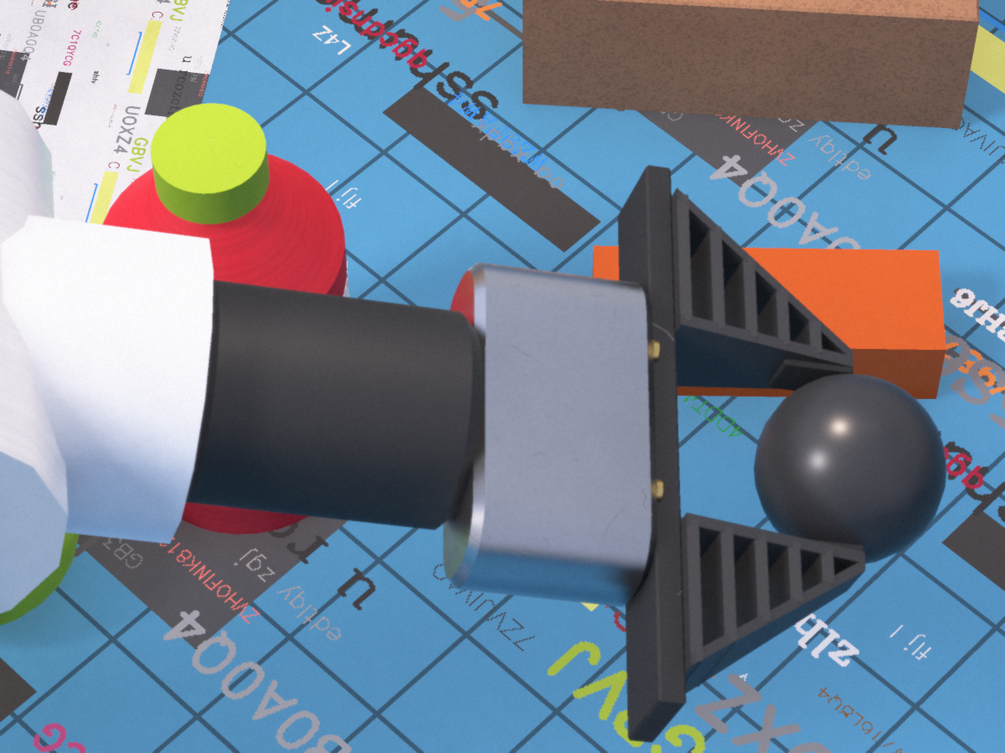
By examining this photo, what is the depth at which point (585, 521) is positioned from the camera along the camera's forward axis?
65.3 centimetres

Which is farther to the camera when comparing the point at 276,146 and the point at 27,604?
the point at 276,146

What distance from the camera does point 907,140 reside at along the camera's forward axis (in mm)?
980

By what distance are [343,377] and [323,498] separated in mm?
27

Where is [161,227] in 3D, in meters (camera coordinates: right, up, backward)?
(-0.090, 0.039, -0.815)

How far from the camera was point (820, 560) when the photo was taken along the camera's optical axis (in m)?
0.673

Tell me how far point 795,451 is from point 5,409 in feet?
0.580

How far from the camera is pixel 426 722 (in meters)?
0.863

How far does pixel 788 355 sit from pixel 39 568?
0.175m

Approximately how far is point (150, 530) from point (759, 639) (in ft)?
0.437

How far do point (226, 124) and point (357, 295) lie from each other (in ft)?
0.480

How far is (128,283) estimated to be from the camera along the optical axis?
632 millimetres

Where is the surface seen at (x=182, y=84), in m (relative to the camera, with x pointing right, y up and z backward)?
(-0.103, 0.094, -0.994)

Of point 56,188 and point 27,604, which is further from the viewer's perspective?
point 56,188

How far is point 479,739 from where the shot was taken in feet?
2.822

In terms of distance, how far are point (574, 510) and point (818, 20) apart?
33.2cm

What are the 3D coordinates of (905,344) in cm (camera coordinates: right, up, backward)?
(11.7, 0.9, -90.4)

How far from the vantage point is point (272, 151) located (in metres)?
0.979

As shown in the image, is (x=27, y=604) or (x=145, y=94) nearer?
(x=27, y=604)

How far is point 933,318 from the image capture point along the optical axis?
90.9cm

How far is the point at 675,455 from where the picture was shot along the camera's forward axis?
67.0 centimetres
